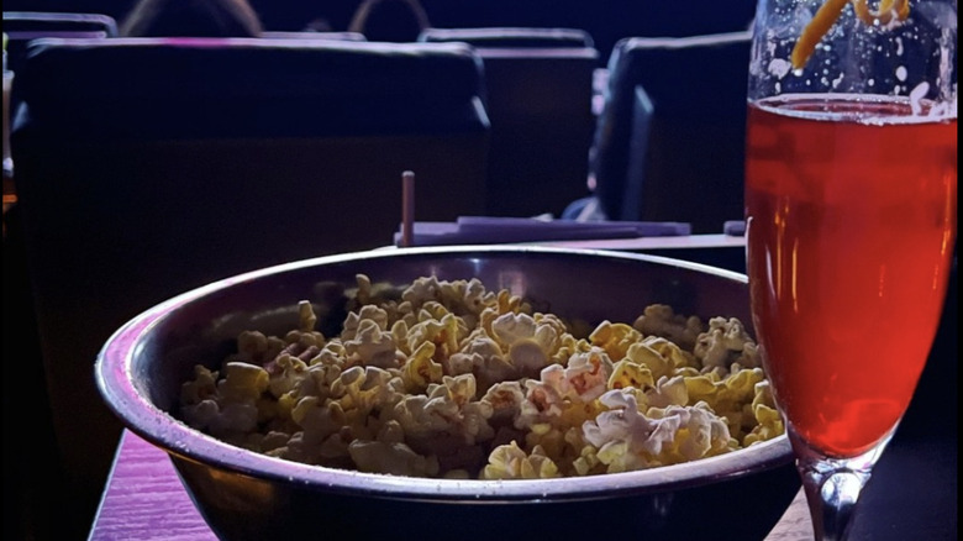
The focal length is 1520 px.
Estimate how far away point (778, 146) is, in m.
0.569
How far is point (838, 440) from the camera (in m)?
0.578
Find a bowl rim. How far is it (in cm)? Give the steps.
Pixel: (375, 482)
Edge pixels: (99, 388), (790, 452)
Apparent size = √((790 − 99)² + (452 − 388)²) = 694 px
Real size ≈ 26.1 cm
Depth = focal length × real size ÷ apparent size = 1520 × 26.1 ÷ 694 = 57.2 cm
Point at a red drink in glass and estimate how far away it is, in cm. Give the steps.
Pixel: (847, 256)
Edge pixels: (842, 456), (852, 98)
Apparent size = √((852 − 842)² + (456 − 98)²) = 358 px
Real size ≈ 13.4 cm
Depth = focal length × real size ÷ apparent size = 1520 × 13.4 ÷ 358 = 56.9 cm
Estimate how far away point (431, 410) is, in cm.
63.8
